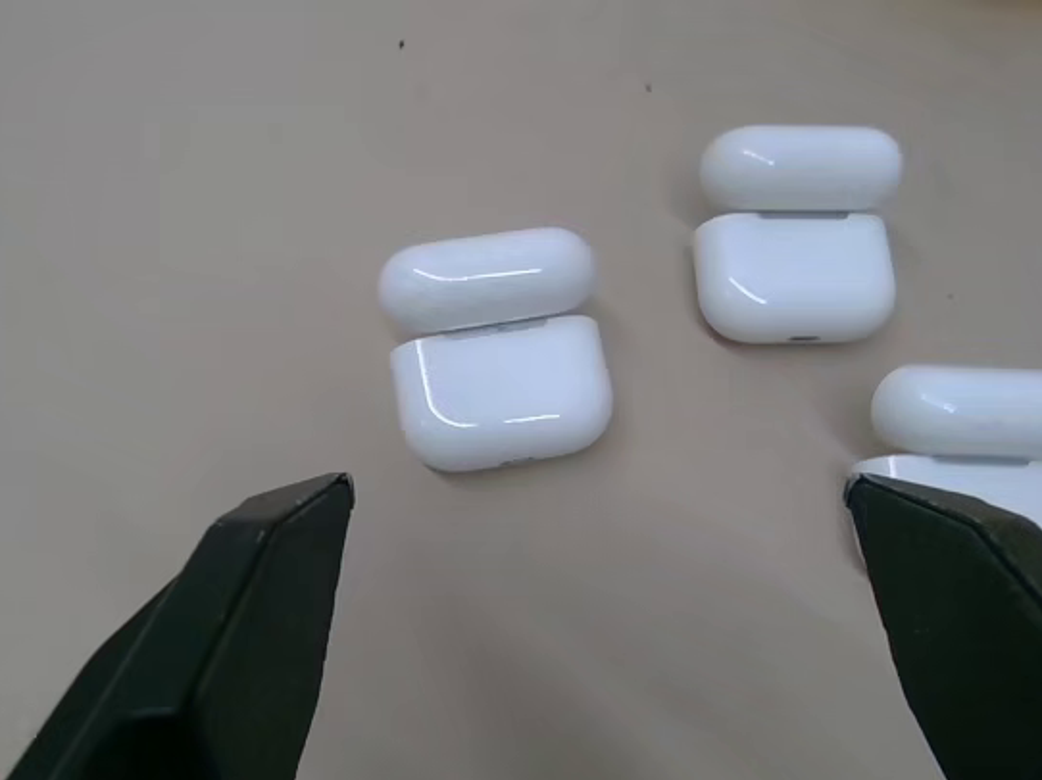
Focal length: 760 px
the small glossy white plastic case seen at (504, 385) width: 4.7 centimetres
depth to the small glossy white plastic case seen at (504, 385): 16.5 centimetres
